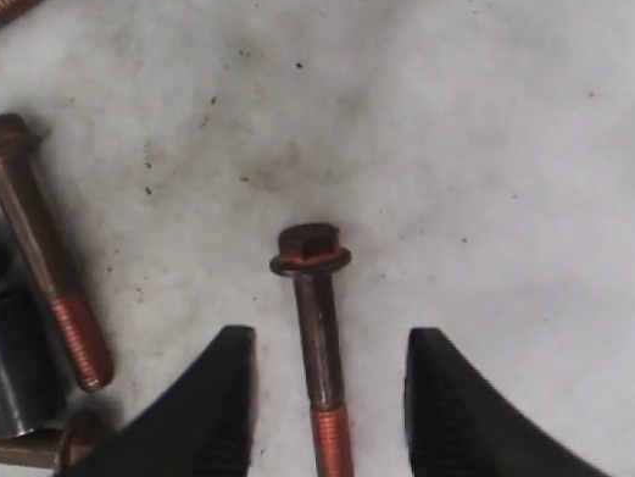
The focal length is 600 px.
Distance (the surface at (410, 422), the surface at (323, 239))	4.8cm.
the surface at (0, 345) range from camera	15.1cm.
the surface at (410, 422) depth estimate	11.9cm.
